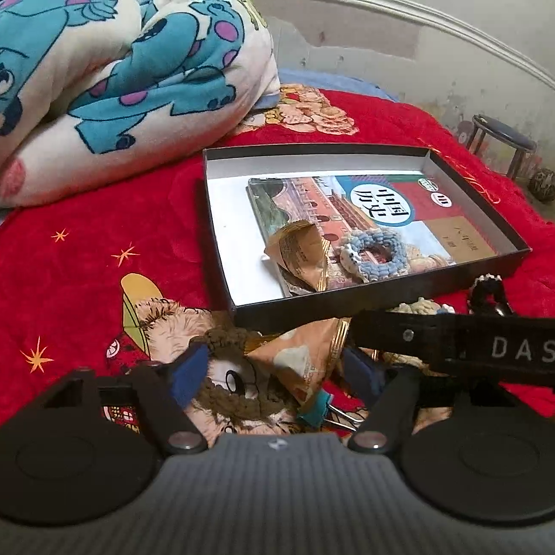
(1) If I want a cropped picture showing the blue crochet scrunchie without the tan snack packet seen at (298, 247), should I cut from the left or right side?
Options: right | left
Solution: left
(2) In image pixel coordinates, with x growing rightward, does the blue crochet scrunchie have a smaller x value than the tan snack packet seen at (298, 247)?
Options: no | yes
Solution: no
